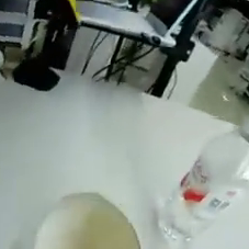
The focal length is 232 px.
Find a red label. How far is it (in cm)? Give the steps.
Pixel: (194, 194)
Opposite edges: (193, 168), (195, 203)
Apparent span = sqrt((195 - 193)^2 + (203 - 168)^2) = 35 px
Physical span ≈ 3.5 cm
Distance = focal length * physical span / apparent span = 232 * 3.5 / 35 = 23.2 cm
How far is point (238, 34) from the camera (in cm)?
460.2
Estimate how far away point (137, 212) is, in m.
0.28
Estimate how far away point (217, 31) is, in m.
4.79
